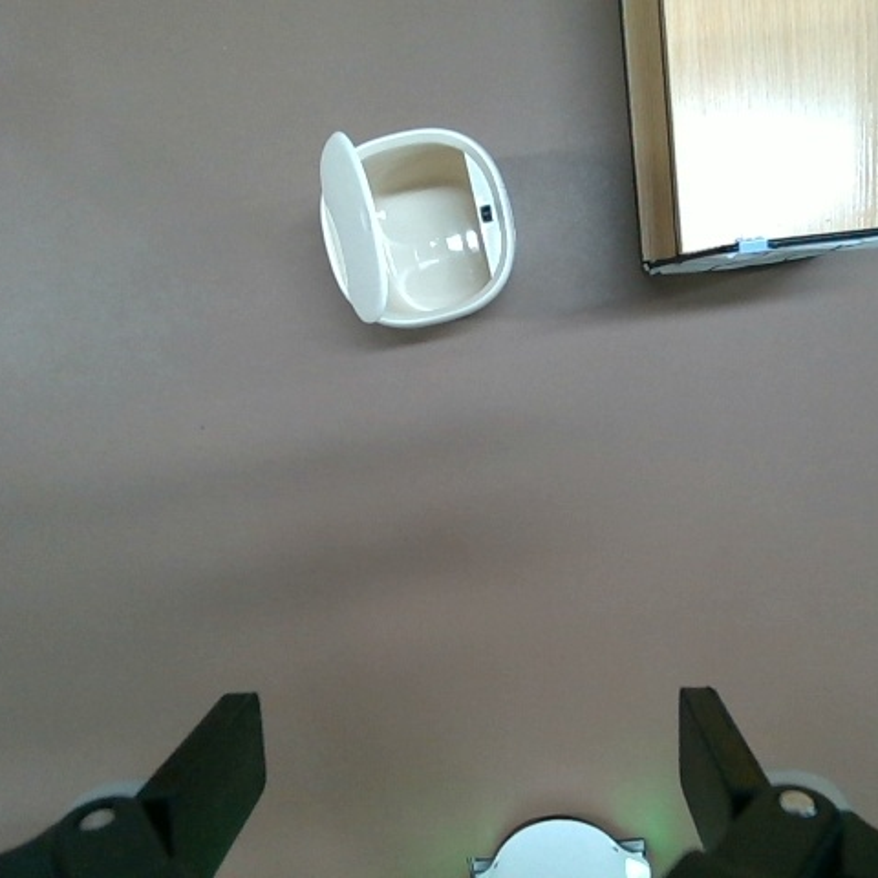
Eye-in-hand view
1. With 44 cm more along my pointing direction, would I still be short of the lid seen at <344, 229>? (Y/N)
N
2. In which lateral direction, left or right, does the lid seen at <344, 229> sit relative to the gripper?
Left
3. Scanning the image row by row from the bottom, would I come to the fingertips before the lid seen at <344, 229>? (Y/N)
Y
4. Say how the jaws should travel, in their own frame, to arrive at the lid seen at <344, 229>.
11.2 cm to the left; 15.4 cm up; 34.3 cm forward
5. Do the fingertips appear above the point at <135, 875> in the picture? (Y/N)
Y
